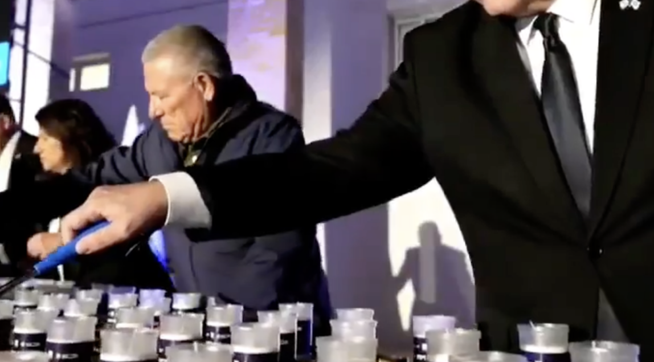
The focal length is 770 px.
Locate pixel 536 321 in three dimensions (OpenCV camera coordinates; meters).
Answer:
(0.32, 0.21, 1.19)

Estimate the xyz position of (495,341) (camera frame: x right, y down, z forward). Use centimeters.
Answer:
(27, 25, 124)

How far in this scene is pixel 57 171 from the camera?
10.2 feet

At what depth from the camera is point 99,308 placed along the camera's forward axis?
1626 millimetres

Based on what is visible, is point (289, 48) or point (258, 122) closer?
point (258, 122)

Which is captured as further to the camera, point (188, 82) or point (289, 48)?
point (289, 48)

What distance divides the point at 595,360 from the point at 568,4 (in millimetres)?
656

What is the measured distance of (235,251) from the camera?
2264mm

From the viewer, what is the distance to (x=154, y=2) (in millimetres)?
5470

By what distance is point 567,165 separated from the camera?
3.91 feet

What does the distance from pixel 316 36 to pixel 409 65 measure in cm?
350

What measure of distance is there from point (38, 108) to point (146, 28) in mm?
934

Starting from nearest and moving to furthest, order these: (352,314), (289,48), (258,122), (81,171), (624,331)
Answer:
(624,331), (352,314), (258,122), (81,171), (289,48)

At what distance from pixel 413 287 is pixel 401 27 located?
1.53 meters

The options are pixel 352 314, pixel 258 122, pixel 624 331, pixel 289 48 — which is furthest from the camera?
pixel 289 48

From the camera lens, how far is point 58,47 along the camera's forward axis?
5345 millimetres

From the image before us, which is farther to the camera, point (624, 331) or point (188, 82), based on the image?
point (188, 82)

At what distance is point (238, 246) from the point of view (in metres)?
2.26

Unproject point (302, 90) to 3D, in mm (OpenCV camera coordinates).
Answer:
(-134, -502, 4274)

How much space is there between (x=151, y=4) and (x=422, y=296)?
9.33 ft

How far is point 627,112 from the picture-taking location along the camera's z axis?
3.76 feet

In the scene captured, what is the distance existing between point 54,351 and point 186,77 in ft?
4.77

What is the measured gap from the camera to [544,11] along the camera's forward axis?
1.28 metres
